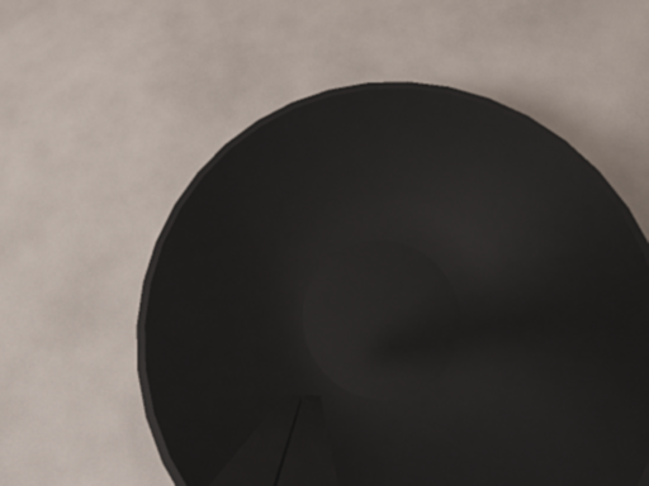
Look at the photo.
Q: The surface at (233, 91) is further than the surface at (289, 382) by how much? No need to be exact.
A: About 4 cm further away.
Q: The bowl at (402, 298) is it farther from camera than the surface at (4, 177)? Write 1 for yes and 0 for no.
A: 0
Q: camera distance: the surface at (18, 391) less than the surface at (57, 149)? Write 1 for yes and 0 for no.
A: 1
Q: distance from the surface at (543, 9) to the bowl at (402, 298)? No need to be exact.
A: I get 18 cm.
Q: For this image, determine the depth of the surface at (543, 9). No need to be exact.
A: Around 20 cm.
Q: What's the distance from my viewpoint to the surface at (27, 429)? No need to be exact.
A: Somewhere near 17 cm.
